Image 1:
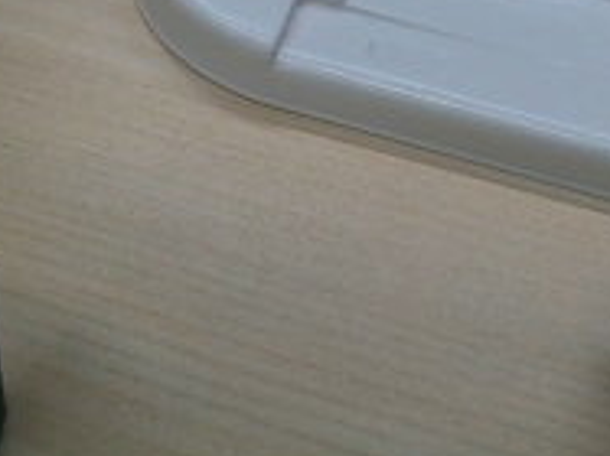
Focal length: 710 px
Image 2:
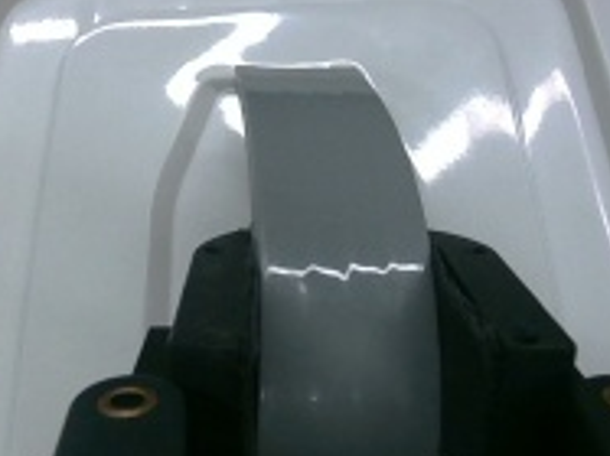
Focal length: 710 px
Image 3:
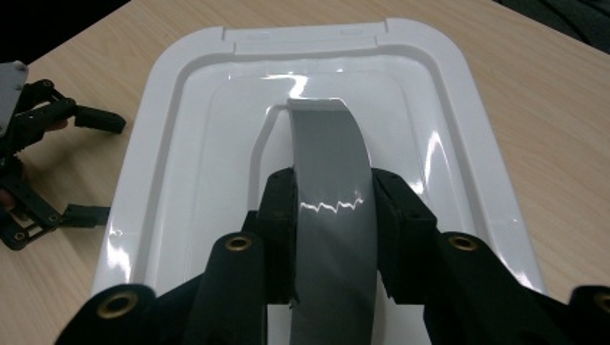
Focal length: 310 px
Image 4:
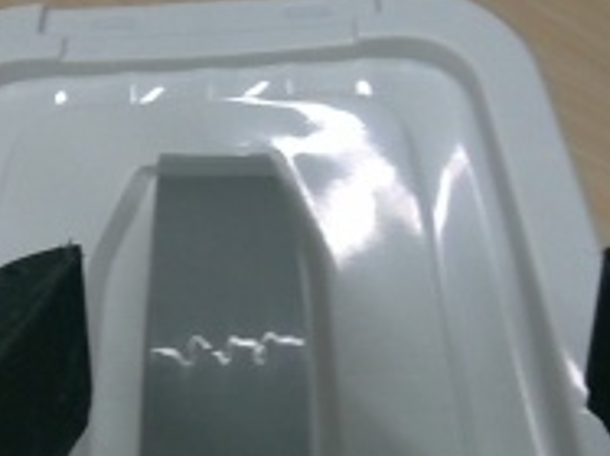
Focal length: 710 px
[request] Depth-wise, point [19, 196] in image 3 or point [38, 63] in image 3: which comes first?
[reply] point [19, 196] in image 3
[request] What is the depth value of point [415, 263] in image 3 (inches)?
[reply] 3.0
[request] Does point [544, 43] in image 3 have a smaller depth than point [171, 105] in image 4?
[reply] Nope
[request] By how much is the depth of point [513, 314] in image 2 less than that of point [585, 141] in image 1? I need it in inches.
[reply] 1.3
